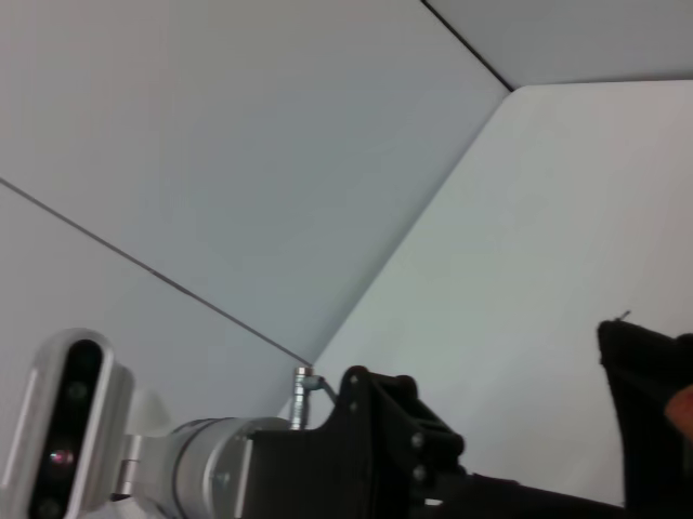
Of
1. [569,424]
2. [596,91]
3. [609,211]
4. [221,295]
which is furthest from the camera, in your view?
[221,295]

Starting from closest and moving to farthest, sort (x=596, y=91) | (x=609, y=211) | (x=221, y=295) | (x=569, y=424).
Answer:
(x=569, y=424)
(x=609, y=211)
(x=596, y=91)
(x=221, y=295)

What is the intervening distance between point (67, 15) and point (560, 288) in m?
0.495

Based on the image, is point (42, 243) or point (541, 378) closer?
point (541, 378)

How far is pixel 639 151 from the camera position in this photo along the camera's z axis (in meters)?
0.537

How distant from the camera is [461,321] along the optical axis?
0.589 m

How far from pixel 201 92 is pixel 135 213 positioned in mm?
139

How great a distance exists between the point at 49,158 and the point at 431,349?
40.2 centimetres

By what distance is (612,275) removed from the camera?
0.483 m

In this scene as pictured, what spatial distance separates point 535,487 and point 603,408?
6.8cm

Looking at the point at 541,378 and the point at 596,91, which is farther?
the point at 596,91

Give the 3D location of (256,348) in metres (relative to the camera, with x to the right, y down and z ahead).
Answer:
(-0.112, 0.100, 0.749)

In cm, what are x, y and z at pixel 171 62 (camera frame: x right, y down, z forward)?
(-17.7, -19.4, 64.3)

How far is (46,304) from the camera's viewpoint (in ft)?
2.158

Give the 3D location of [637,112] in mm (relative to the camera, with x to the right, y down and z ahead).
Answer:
(243, -127, 568)

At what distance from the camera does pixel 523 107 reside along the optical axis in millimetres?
723

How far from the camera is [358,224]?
2.479ft

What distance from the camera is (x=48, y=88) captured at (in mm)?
610

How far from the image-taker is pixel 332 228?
2.447 feet

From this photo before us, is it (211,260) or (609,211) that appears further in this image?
(211,260)

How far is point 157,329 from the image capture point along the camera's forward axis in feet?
2.310

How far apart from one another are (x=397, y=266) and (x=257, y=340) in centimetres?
18.1

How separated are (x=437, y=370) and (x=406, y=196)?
25.8 cm
